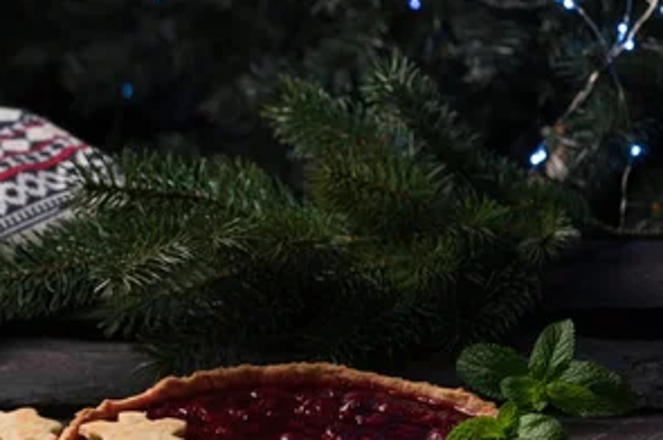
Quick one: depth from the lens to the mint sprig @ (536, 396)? I'd say 144.3cm.
